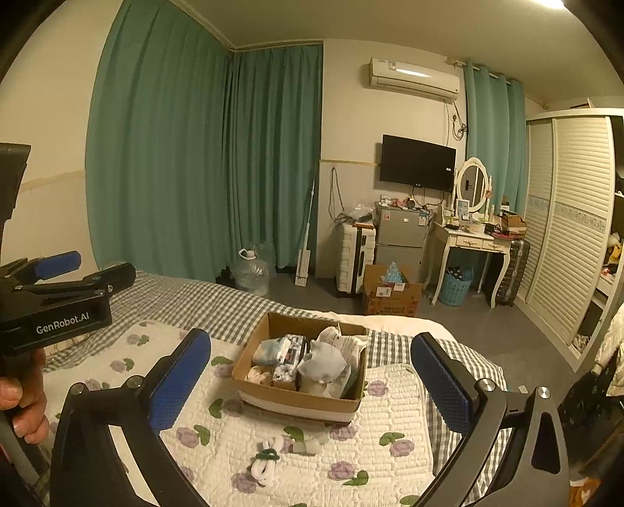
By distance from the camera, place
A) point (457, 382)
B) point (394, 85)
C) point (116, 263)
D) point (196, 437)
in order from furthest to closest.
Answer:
point (394, 85), point (116, 263), point (196, 437), point (457, 382)

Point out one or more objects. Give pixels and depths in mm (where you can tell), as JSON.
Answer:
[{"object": "floor carton", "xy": [390, 293], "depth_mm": 1633}, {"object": "small pale cloth", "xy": [308, 445], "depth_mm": 335}, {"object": "white flowered quilt", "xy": [390, 406], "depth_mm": 406}, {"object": "water jug", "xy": [252, 271]}, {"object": "green band", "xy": [263, 456]}, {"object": "cardboard box", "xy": [273, 394], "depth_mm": 350}]

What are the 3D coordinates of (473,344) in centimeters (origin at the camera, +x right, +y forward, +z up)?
(122.6, 144.5, -62.7)

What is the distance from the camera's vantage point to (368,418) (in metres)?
0.390

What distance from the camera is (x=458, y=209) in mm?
1909

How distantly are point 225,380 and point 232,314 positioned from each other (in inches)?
8.62

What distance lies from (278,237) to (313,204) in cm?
48.7

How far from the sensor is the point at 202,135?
1.658m

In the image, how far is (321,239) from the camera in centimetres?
234.3

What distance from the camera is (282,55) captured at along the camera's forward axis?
5.734ft

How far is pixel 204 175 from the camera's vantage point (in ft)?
5.929

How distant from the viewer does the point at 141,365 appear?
0.416m

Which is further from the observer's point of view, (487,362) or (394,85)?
(394,85)

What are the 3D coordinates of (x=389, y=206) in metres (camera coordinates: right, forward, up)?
(0.634, 1.867, 0.456)

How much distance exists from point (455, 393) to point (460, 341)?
6.161 feet

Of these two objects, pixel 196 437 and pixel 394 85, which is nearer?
pixel 196 437

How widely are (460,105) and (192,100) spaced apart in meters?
2.438

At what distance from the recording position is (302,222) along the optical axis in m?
2.355
